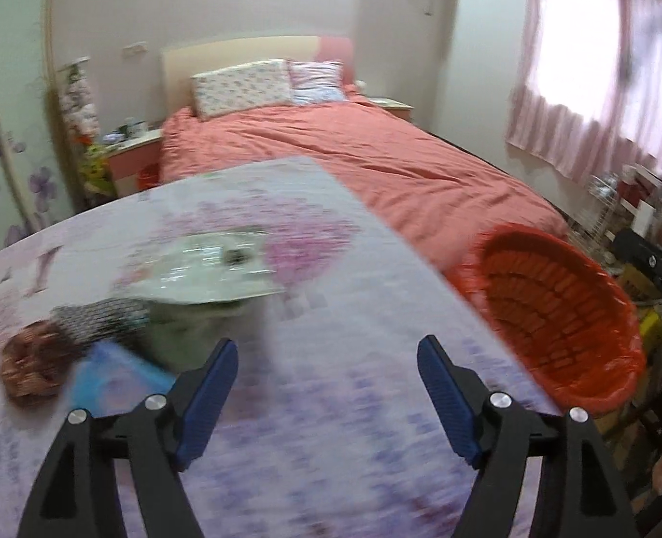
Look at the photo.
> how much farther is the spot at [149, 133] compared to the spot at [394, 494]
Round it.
139 centimetres
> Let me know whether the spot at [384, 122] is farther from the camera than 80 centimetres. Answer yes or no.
yes
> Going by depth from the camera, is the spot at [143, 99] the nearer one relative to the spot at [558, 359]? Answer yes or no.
no
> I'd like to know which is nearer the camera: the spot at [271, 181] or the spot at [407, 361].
the spot at [407, 361]
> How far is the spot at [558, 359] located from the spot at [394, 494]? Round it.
39 centimetres
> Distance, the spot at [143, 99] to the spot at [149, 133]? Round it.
30 centimetres
